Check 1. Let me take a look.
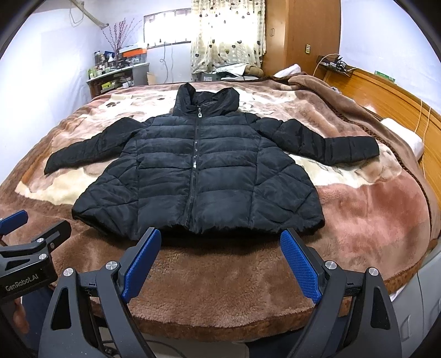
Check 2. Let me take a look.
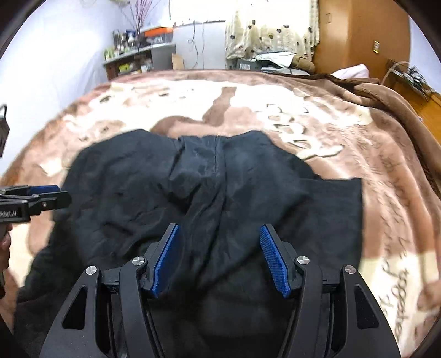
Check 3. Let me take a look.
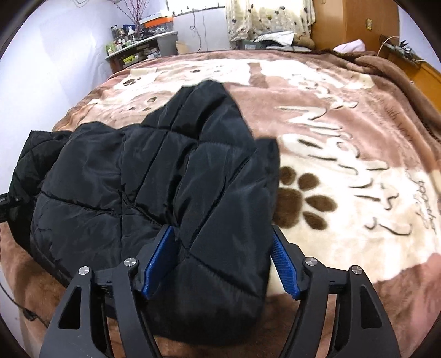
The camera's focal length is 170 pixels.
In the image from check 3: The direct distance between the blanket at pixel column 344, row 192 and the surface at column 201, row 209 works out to 26cm.
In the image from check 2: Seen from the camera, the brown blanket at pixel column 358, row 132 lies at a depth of 38cm.
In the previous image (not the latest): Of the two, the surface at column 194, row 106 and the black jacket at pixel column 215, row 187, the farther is the surface at column 194, row 106.
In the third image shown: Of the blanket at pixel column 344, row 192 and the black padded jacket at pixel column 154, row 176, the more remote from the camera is the blanket.
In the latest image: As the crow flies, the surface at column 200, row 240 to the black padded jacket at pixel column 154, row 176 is 7cm.
